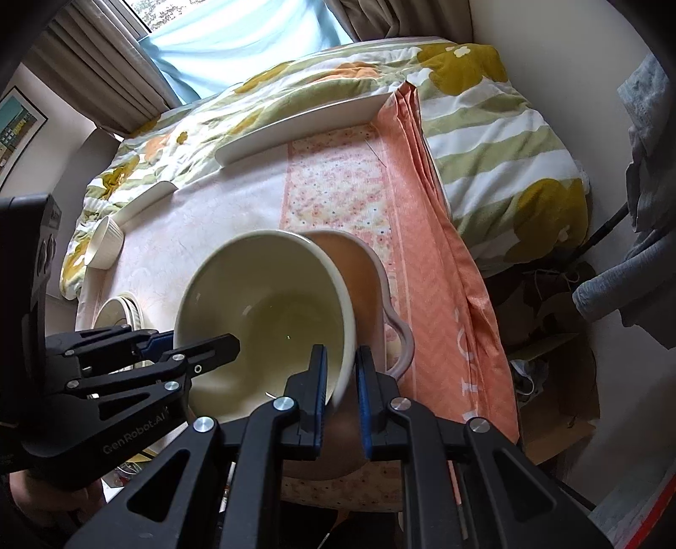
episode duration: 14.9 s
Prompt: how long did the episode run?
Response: The episode ran for 14.9 s.

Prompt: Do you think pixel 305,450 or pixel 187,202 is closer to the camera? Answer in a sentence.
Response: In this photo, of pixel 305,450 and pixel 187,202, the one closer to the camera is pixel 305,450.

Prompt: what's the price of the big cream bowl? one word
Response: Unknown

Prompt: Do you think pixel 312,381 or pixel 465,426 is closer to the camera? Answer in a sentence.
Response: Between pixel 312,381 and pixel 465,426, the one that comes first in depth is pixel 465,426.

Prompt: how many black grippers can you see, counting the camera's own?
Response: Two grippers.

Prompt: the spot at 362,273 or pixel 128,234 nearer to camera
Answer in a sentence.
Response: The nearer to the camera, of the spot at 362,273 and pixel 128,234, is the spot at 362,273.

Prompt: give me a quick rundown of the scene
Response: A cluttered room with a cloth-covered table in front of a bed with a patterned quilt, with curtains at the window. Black grippers are working around a big cream bowl, with a pinkish handled container behind it and smaller pale bowls off to the left.

